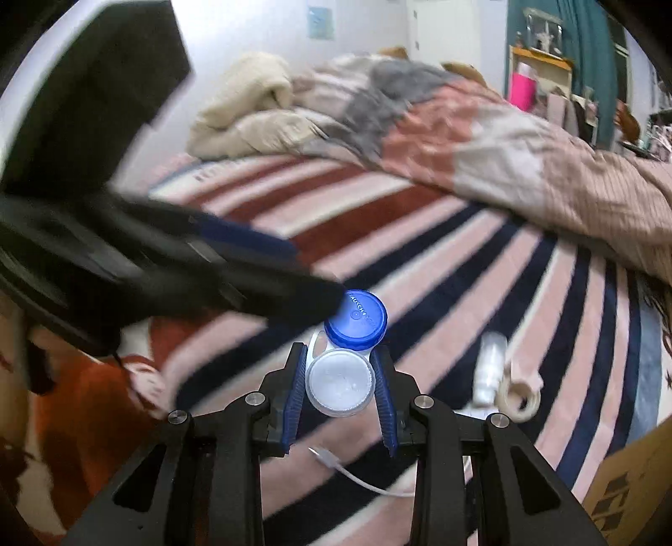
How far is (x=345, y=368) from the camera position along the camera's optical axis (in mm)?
104

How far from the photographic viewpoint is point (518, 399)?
0.16m

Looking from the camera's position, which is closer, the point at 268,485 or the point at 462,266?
the point at 268,485

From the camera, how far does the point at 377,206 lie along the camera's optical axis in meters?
0.37

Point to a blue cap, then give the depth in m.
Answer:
(357, 321), 0.112 m

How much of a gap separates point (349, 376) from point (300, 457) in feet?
0.31

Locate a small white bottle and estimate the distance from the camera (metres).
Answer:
(489, 370), 0.166 metres

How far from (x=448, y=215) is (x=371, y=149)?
0.23 meters

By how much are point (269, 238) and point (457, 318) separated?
0.611 ft

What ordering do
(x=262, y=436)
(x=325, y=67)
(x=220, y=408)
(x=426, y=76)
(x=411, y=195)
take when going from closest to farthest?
(x=262, y=436), (x=220, y=408), (x=411, y=195), (x=426, y=76), (x=325, y=67)

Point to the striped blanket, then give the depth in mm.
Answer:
(462, 303), 234 mm

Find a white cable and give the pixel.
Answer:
(361, 483)

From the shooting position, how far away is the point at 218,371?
0.20 metres

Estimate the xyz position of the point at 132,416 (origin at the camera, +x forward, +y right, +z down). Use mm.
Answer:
(156, -180, 116)

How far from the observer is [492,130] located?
338 millimetres

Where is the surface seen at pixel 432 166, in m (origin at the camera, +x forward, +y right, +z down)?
(0.405, 0.175, -0.214)

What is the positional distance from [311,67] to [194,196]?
523 mm

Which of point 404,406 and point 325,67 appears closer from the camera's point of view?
point 404,406

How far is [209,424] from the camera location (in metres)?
0.07

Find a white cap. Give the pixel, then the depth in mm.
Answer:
(340, 382), 103 mm

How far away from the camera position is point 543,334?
0.20 meters

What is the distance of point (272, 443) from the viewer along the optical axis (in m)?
0.06
